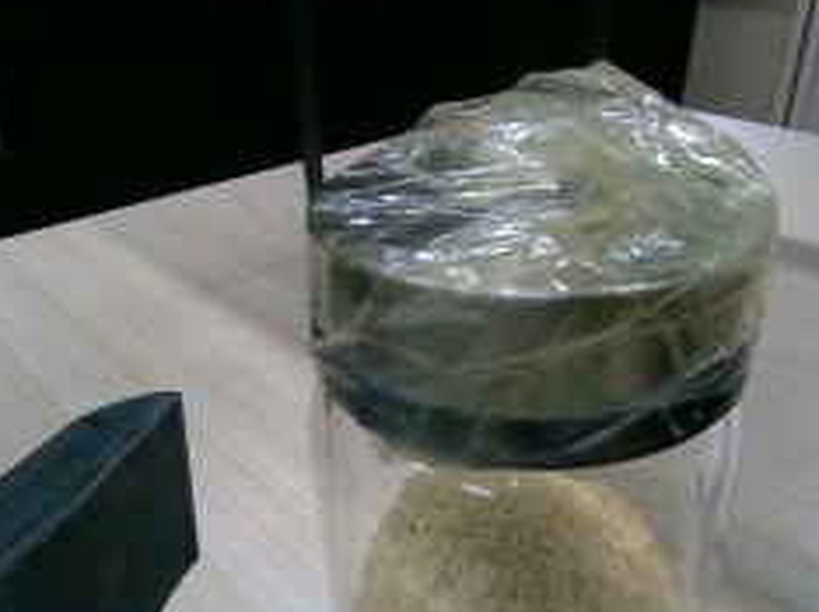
Prompt: Please work out how wide the foil-wrapped lid at column 544, row 239 is. (in mm) Roughly is fine.
Response: 48

Prompt: Distance of the foil-wrapped lid at column 544, row 239 from the lens? (in mm) Roughly is fine.
Response: 74

